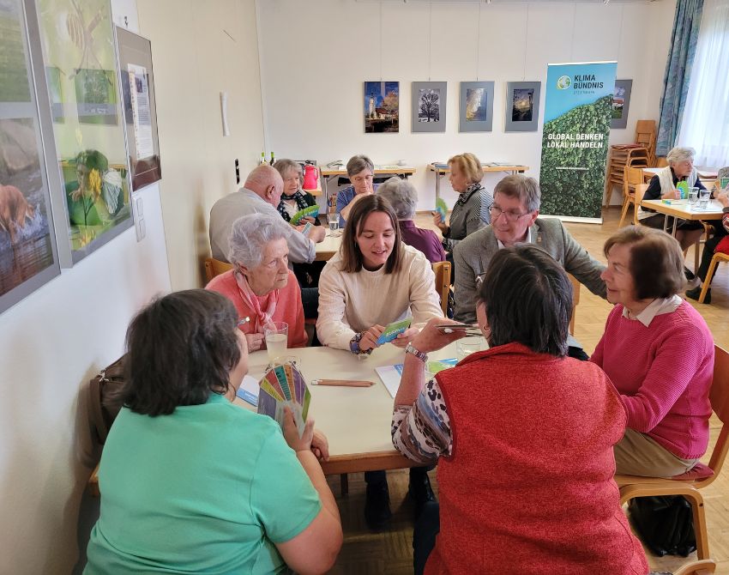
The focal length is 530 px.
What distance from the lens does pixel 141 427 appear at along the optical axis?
3.56ft

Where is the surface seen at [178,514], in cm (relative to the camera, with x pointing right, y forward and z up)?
(-36, 102, -43)

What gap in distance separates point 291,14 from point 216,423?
348 inches

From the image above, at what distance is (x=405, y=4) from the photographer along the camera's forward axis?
340 inches

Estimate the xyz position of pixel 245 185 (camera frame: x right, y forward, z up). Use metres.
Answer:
(-0.86, 3.88, 0.74)

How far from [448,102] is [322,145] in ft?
7.51

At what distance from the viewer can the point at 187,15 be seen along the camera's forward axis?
10.9ft

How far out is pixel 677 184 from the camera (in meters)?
5.96

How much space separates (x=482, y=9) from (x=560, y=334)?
29.6 feet

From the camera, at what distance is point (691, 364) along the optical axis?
169 cm

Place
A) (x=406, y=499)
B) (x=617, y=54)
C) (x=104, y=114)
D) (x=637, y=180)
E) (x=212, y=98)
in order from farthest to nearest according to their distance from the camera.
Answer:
(x=617, y=54), (x=637, y=180), (x=212, y=98), (x=406, y=499), (x=104, y=114)

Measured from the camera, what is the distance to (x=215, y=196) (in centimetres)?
415

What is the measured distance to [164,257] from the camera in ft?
8.75

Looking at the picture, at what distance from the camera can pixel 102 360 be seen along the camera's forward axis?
1.78 metres

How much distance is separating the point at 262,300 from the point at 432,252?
149 cm

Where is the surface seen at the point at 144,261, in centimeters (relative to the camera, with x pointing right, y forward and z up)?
(-96, 233, 11)

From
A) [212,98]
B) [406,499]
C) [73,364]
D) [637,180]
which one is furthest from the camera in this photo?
[637,180]

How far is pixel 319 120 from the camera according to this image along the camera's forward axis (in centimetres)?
902

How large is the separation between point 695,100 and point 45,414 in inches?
384

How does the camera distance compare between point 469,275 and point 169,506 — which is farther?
point 469,275

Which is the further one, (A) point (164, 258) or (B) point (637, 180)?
(B) point (637, 180)

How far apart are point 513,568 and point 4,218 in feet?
4.30

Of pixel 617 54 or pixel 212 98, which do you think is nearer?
pixel 212 98
